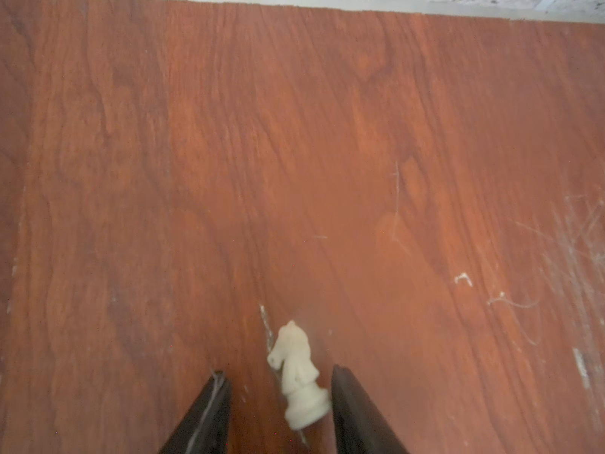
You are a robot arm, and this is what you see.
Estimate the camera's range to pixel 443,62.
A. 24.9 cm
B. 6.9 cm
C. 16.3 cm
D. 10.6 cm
C. 16.3 cm
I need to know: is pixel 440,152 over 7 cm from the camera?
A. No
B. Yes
B. Yes
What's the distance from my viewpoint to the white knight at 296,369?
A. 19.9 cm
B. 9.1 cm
B. 9.1 cm
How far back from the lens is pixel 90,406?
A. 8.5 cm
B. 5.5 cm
A. 8.5 cm
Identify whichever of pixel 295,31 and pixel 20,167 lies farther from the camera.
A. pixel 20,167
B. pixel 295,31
B. pixel 295,31
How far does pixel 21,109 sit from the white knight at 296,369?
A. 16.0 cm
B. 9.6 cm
A. 16.0 cm
